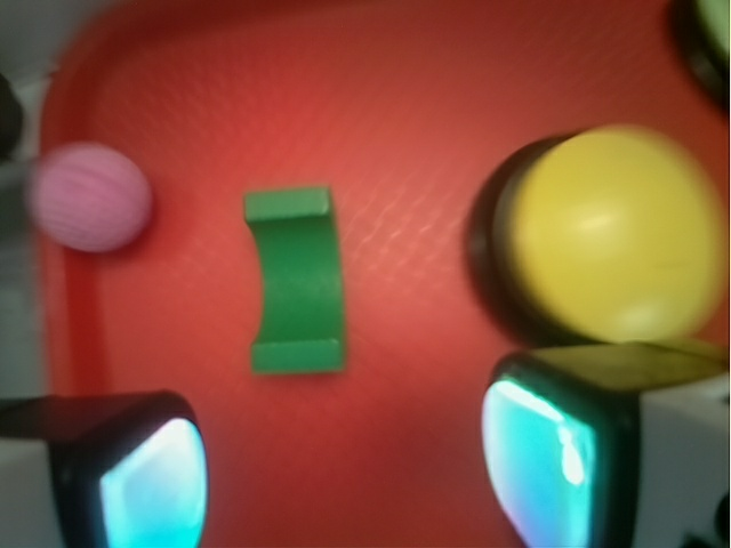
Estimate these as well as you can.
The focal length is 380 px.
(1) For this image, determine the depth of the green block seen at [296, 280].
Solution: Maybe 6.2 in.
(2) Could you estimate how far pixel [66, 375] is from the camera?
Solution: 5.8 in, roughly.
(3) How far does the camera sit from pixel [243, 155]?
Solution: Maybe 6.8 in.
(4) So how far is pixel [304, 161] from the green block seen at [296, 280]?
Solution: Around 2.2 in.
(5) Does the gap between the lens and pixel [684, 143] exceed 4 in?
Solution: Yep
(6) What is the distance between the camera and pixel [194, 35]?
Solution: It's 6.9 in away.
